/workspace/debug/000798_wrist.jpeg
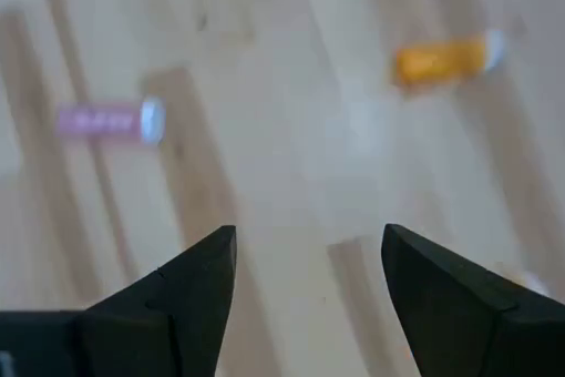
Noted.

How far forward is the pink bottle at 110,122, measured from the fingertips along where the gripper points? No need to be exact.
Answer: 131 millimetres
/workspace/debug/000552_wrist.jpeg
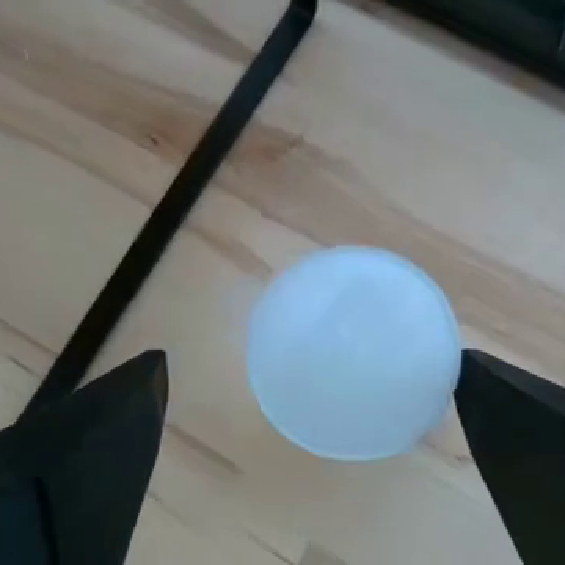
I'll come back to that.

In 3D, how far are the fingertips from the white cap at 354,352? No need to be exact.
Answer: 10 millimetres
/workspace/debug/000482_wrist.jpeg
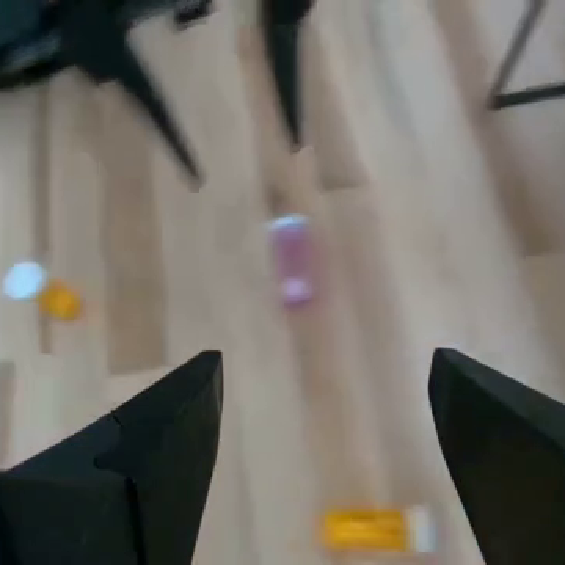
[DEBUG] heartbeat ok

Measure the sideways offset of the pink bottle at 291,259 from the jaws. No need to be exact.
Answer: left 4 millimetres
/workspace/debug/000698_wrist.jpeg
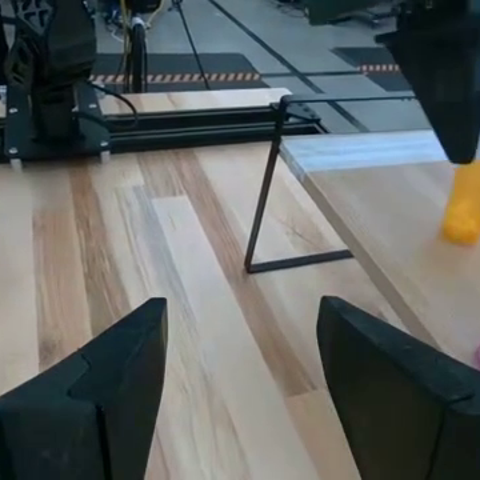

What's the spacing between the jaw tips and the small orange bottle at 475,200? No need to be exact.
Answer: 197 millimetres
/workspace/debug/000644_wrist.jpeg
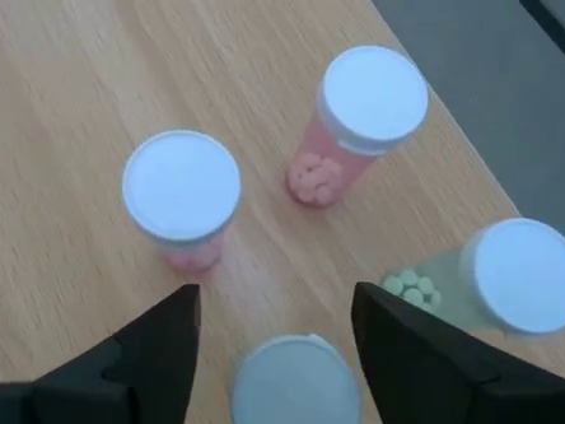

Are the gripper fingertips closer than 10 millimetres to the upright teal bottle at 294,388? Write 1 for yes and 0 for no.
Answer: 0
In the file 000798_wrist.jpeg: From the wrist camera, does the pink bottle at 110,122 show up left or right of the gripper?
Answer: left
